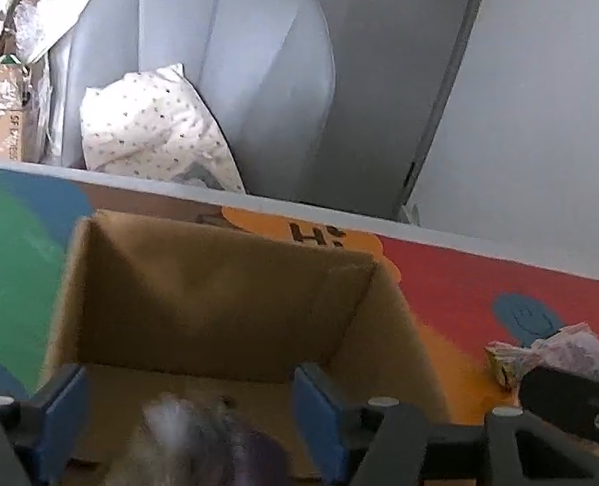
**Question:** Looking at this photo, what's the depth of the point at <540, 123>? Use a full sentence.
**Answer:** The depth of the point at <540, 123> is 58.2 inches.

**Question:** Where in the image do you see the open cardboard box, and how far from the camera (in inches)?
**Answer:** <230, 295>, 11.7 inches

